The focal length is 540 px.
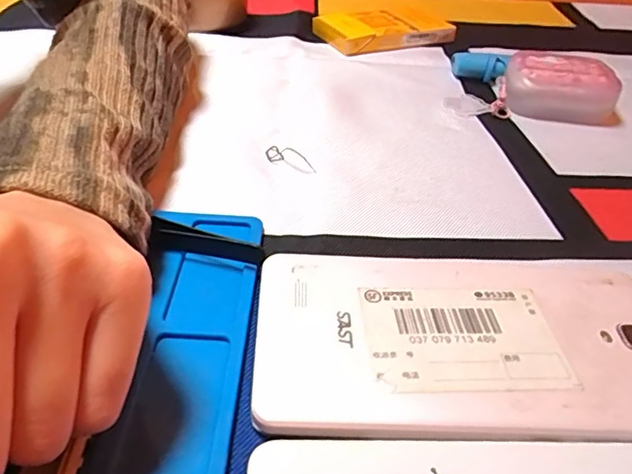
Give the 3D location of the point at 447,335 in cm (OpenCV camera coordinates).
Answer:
(4.4, 3.3, 18.1)

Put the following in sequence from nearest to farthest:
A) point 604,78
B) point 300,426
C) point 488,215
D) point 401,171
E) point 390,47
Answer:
point 300,426 → point 488,215 → point 401,171 → point 604,78 → point 390,47

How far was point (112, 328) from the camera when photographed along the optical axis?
0.433ft

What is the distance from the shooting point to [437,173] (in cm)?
28.6

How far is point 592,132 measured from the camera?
330 mm

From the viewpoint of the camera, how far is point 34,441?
0.385 ft

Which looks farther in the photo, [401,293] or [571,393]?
[401,293]

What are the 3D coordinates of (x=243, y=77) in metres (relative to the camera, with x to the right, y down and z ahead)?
(-0.049, -0.108, 0.366)

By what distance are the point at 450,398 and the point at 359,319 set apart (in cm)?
3.8

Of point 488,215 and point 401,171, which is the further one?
point 401,171

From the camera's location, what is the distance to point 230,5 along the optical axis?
0.43m

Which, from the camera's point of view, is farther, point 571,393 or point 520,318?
point 520,318

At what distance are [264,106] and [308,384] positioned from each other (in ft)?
0.69

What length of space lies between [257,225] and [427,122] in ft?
0.48

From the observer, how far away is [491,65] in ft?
1.25

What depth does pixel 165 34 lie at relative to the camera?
0.29 metres

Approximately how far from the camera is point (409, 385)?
0.17 m

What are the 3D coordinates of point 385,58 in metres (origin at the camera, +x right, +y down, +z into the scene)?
(0.052, -0.134, 0.409)

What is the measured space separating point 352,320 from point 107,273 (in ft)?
0.28

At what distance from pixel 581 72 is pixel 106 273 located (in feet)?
1.04

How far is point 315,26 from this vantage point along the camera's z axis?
0.44 metres

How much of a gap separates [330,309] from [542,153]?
188 mm

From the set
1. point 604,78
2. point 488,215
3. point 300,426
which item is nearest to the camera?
point 300,426
